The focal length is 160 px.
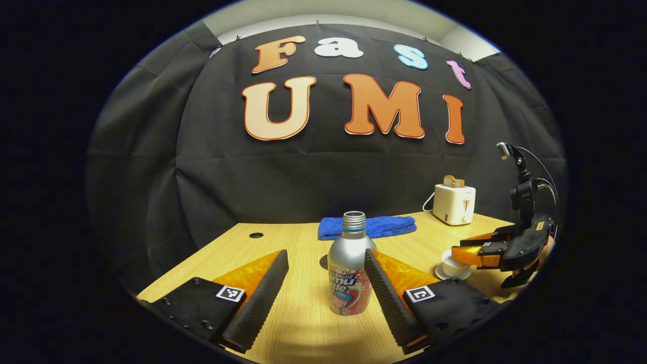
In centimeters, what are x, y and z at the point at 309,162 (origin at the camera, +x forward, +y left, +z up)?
(58.0, 5.0, 9.4)

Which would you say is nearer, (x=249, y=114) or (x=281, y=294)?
(x=281, y=294)

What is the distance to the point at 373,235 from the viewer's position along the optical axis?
1.513ft

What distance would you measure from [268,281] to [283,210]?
53.5 centimetres

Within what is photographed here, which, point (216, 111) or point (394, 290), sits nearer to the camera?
point (394, 290)

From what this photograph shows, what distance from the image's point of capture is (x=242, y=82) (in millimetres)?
496

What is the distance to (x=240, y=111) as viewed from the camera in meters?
0.524

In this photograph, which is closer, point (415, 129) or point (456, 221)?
point (456, 221)

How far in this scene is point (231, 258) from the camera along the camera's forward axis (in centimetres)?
33.9

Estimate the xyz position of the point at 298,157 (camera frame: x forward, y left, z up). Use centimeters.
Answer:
(57.3, 8.6, 11.2)

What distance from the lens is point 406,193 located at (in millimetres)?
626

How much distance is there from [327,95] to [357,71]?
0.215 metres

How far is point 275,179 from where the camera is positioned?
22.93 inches

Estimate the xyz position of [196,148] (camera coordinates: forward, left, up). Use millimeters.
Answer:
(510, 530, 173)

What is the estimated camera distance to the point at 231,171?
55.7 centimetres

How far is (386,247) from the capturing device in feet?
1.249

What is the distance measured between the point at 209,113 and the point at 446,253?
37.09 inches

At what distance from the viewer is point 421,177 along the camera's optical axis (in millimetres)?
607

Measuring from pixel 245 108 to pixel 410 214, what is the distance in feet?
2.812

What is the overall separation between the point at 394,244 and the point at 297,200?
1.256ft

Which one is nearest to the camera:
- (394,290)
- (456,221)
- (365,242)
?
(394,290)

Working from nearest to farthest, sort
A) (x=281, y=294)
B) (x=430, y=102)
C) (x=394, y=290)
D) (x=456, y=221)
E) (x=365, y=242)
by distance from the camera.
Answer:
1. (x=394, y=290)
2. (x=365, y=242)
3. (x=281, y=294)
4. (x=456, y=221)
5. (x=430, y=102)

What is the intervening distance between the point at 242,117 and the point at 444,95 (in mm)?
937
